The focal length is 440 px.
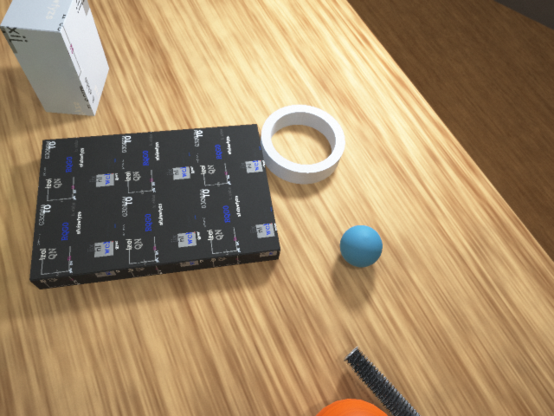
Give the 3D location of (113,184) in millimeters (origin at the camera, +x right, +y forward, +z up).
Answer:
(-168, 452, 24)

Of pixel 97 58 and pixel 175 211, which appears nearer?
pixel 175 211

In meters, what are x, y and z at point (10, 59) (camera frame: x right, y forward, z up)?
(-0.334, 0.552, 0.186)

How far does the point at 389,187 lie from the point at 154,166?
266 millimetres

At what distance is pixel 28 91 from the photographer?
53.0 cm

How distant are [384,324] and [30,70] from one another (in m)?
0.447

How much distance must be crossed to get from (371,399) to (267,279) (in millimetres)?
146

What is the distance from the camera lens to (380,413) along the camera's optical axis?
0.340 metres

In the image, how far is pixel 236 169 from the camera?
0.475 metres

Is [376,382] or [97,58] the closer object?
[376,382]

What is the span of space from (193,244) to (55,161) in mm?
174

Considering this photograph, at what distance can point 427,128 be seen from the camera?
561mm

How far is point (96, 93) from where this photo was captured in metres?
0.521

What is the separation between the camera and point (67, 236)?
1.381 ft

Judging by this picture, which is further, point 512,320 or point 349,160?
point 349,160

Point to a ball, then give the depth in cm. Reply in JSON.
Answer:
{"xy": [361, 246], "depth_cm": 42.8}

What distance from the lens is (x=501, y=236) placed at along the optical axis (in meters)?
0.495

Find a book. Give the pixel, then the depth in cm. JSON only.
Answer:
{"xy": [151, 205], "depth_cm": 44.4}

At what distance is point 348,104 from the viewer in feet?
1.864
